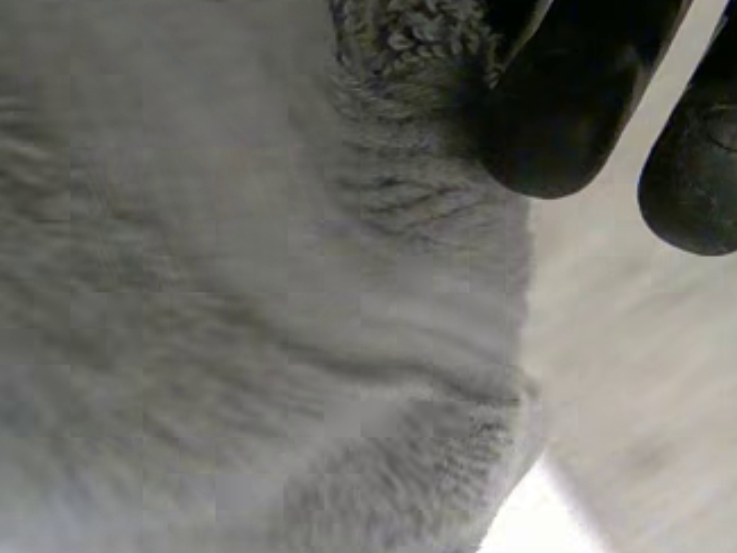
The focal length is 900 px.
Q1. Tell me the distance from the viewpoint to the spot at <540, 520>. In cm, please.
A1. 61.8 centimeters from the camera.

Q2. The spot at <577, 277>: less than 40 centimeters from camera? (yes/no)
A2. no

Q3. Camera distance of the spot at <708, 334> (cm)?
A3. About 61.6 centimeters.

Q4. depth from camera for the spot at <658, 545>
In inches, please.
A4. About 24.8 inches.

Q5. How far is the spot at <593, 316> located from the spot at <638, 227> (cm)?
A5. They're about 7.4 centimeters apart.

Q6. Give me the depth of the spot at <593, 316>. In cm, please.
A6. The spot at <593, 316> sits about 66.0 centimeters away.

